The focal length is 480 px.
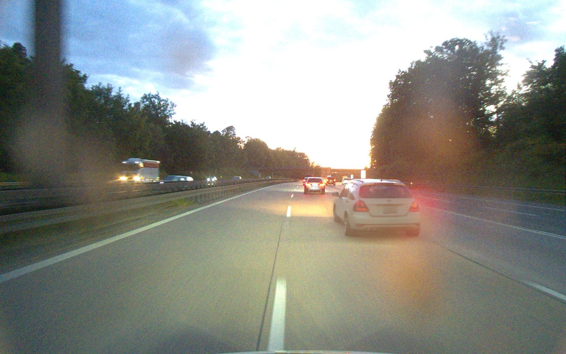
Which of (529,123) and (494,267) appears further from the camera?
(529,123)

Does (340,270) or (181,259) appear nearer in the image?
(340,270)

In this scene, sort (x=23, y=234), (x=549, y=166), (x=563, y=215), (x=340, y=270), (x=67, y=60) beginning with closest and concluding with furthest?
1. (x=340, y=270)
2. (x=23, y=234)
3. (x=67, y=60)
4. (x=563, y=215)
5. (x=549, y=166)

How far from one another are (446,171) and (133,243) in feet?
225

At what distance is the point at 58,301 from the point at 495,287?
5.71 m

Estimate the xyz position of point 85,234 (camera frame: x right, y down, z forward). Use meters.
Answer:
(-5.03, 1.43, 11.86)

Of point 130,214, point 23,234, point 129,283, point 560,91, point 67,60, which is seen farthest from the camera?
point 560,91

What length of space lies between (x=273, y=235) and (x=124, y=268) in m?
4.98

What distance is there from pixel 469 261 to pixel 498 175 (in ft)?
156

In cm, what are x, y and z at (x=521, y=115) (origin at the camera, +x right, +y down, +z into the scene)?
(3068, -738, 6251)

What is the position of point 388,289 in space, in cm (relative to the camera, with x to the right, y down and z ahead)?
(137, 149, 644)

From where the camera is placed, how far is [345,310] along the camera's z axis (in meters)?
5.38

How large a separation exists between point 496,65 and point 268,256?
8149 centimetres

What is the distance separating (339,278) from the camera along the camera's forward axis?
714 centimetres

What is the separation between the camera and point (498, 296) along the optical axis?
612cm

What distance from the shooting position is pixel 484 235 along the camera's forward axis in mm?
12618

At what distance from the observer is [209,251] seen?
31.5 feet

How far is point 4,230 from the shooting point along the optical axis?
840 cm

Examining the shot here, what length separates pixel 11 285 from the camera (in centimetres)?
651

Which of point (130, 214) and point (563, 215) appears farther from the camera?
point (563, 215)

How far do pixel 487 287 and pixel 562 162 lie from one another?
4126cm

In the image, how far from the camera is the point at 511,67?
3132 inches

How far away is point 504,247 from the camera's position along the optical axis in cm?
1037
